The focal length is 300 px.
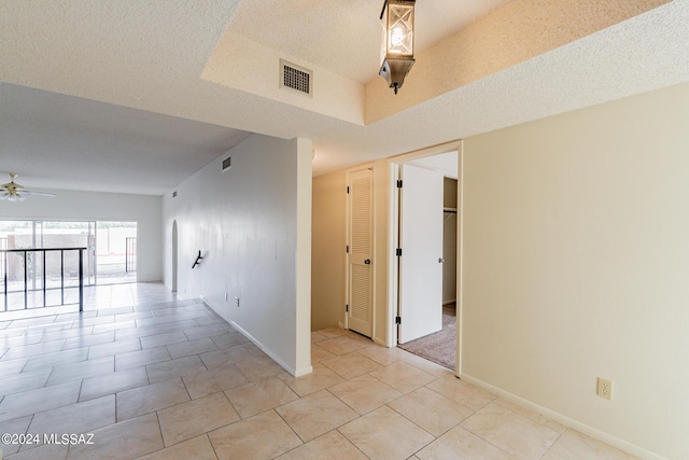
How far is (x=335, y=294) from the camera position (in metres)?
4.35

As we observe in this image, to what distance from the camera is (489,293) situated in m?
2.54

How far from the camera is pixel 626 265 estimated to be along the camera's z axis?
1.86 meters

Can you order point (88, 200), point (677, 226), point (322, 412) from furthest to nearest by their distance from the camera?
point (88, 200) > point (322, 412) > point (677, 226)

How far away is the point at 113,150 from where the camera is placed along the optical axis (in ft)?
13.4

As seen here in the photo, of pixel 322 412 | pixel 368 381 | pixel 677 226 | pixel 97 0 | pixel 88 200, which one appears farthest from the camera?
pixel 88 200

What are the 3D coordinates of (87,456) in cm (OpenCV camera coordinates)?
(-151, 133, 177)

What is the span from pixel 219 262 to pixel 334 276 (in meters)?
1.87

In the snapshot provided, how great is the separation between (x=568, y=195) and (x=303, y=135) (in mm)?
2122

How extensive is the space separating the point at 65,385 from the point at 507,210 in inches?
158

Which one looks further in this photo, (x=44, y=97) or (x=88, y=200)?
(x=88, y=200)

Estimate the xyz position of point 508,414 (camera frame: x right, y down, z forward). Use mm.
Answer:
(1211, 1358, 2207)

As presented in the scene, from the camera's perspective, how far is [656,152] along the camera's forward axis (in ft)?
5.79

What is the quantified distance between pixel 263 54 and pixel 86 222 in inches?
353

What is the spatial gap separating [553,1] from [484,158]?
1.29 meters

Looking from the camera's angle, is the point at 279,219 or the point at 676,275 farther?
the point at 279,219

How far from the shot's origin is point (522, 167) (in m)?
2.33

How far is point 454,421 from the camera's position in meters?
2.12

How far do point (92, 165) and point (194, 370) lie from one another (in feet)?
13.9

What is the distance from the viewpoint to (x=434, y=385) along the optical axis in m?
2.63

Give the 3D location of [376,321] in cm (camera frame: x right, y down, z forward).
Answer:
(39, 112, 366)

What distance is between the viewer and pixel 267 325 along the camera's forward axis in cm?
328

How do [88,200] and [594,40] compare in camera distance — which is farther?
[88,200]
